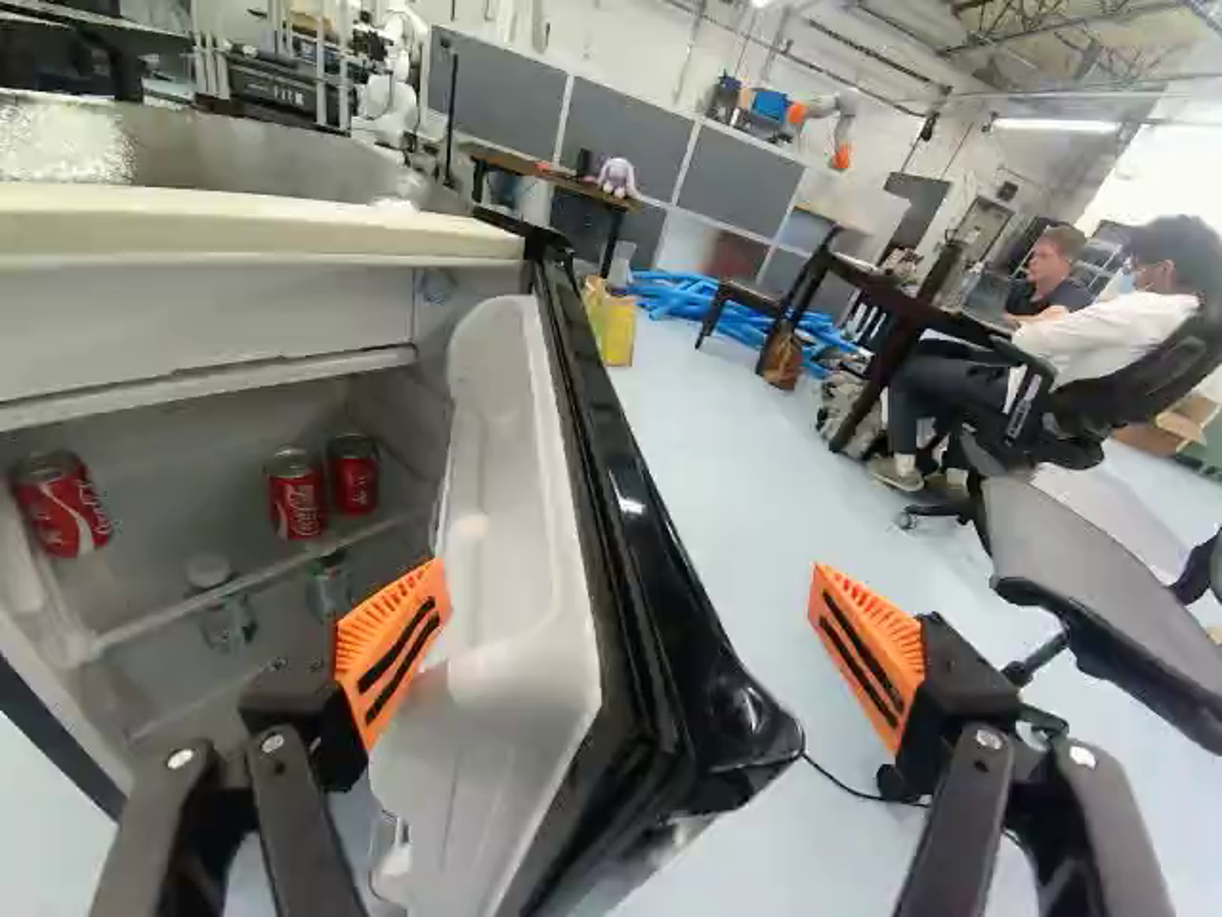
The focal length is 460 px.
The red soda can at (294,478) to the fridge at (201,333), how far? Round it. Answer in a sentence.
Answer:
I'd say 20cm.
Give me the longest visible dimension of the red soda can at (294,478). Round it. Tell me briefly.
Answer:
About 11cm.
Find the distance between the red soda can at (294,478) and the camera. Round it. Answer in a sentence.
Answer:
It's about 51cm away.
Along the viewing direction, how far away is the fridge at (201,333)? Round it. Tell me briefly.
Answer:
Roughly 35cm.
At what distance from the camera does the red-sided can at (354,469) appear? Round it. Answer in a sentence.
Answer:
The depth is 58cm.
